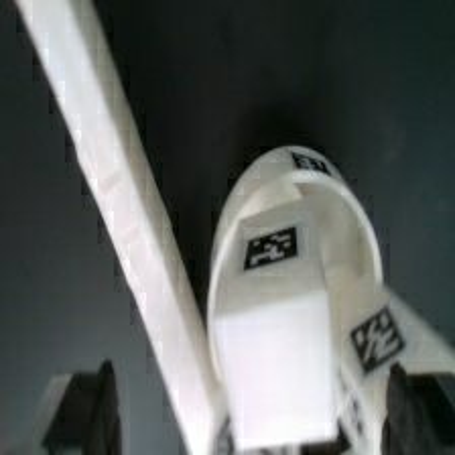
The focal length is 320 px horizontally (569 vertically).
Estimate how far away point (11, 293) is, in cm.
21.0
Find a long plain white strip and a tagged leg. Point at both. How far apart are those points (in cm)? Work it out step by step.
Long plain white strip: at (122, 204), depth ~ 17.0 cm
Tagged leg: at (285, 254), depth ~ 11.8 cm
Difference across the image ~ 7.8 cm
Depth difference = 17.0 - 11.8 = 5.2 cm
Total distance = sqrt(difference across the image**2 + depth difference**2) = sqrt(7.8**2 + 5.2**2) = 9.4 cm
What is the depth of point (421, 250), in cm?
21.6
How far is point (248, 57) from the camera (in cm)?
18.7
